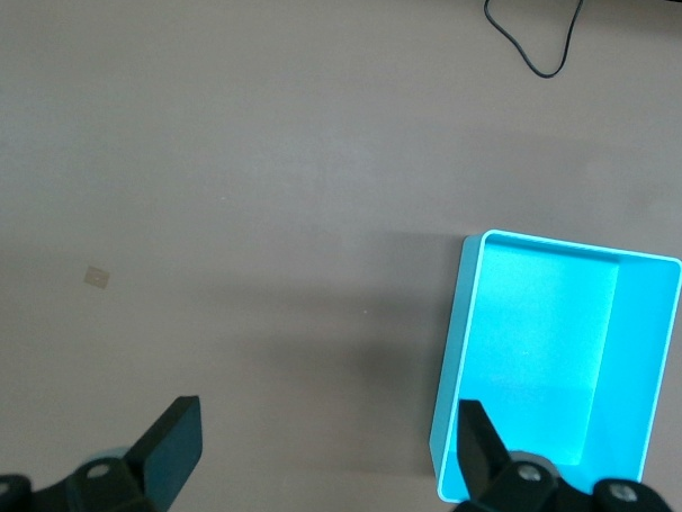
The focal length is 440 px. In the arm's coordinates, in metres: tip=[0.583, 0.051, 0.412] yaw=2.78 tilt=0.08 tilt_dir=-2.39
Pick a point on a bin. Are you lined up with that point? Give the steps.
Bin: pixel (450, 352)
Spot straight below the gripper: (340, 284)
Error right in the picture ~ 0.137 m
Error up in the picture ~ -0.085 m
Picture right, in the arm's axes = (cos(yaw), sin(yaw)) = (cos(2.78), sin(2.78)) = (-0.935, 0.354)
Picture up, in the arm's axes = (-sin(yaw), cos(yaw)) = (-0.354, -0.935)
Move = error right * picture right + error up * picture up = 0.137 * (-0.935, 0.354) + (-0.085) * (-0.354, -0.935) = (-0.098, 0.128) m
Target = tip + move = (0.583, 0.051) + (-0.098, 0.128) = (0.485, 0.179) m
Distance to move = sqrt((-0.098)**2 + 0.128**2) = 0.161 m
Lined up (within 0.02 m)? 0.161 >= 0.02, so no
